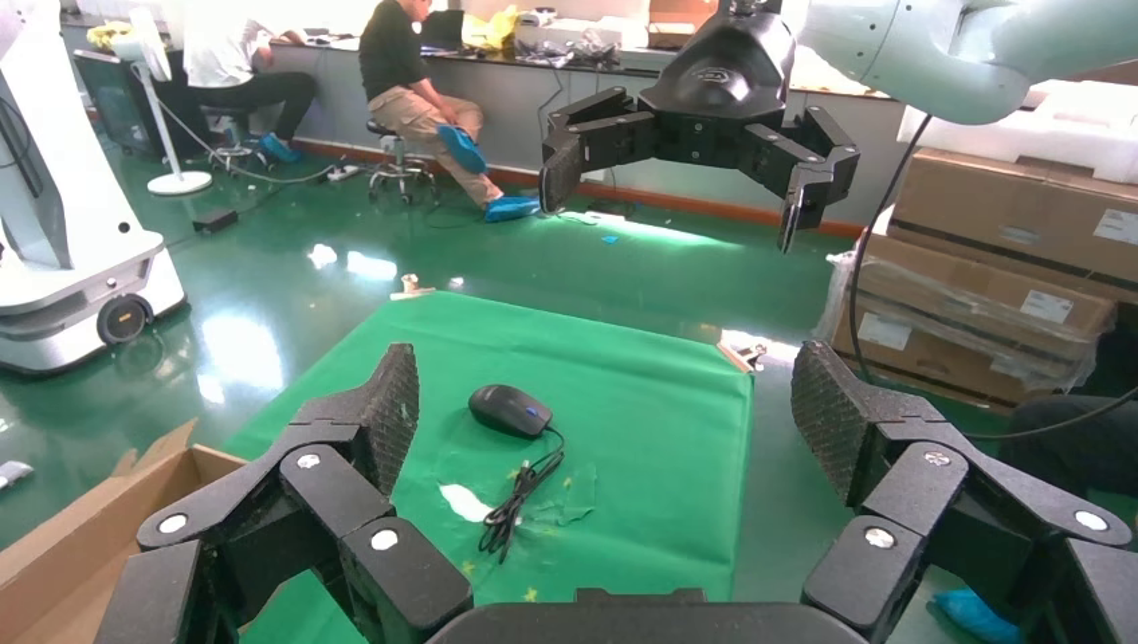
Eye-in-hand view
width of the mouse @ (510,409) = 5.8 centimeters
